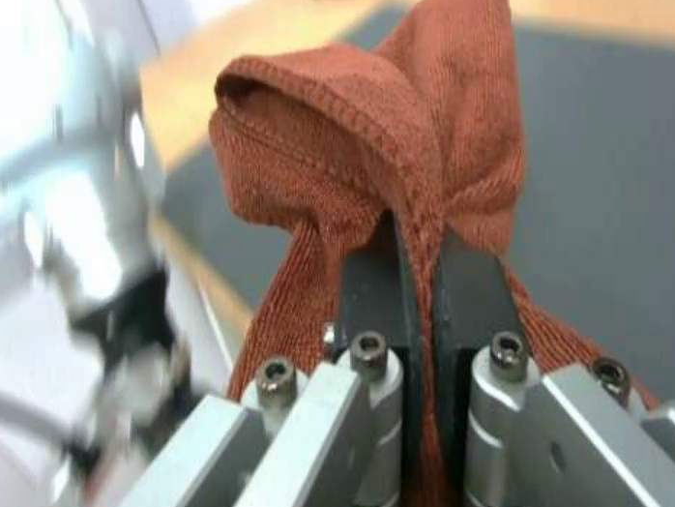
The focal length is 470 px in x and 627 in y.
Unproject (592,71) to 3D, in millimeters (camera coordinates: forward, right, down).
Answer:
(453, 259, -138)

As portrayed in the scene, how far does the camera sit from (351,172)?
0.138 meters

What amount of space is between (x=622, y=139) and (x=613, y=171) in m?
0.037

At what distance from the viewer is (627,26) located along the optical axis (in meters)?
0.483

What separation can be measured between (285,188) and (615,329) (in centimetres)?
23.7

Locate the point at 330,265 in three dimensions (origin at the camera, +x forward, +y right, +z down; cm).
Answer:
(14.4, -0.2, 0.3)

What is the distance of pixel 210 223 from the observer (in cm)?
48.7

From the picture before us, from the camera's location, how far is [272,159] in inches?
5.99

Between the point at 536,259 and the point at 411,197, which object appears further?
the point at 536,259

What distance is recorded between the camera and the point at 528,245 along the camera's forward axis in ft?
1.130

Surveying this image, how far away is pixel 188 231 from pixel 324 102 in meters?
0.390

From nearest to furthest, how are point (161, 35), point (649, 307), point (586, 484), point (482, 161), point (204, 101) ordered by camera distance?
1. point (586, 484)
2. point (482, 161)
3. point (649, 307)
4. point (204, 101)
5. point (161, 35)

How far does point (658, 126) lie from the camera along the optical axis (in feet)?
1.236

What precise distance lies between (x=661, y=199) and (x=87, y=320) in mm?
428

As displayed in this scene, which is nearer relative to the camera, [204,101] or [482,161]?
[482,161]

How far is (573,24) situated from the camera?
51.8cm

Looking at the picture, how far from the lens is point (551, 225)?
13.73 inches

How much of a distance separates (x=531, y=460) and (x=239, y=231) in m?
0.405

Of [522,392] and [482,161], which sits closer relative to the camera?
[522,392]

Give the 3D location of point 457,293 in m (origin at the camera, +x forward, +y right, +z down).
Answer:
(0.100, 0.026, 0.006)

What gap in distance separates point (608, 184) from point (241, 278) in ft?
1.005

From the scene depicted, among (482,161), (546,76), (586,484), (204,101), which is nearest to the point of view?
(586,484)

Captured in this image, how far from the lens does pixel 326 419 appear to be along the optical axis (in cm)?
7.4
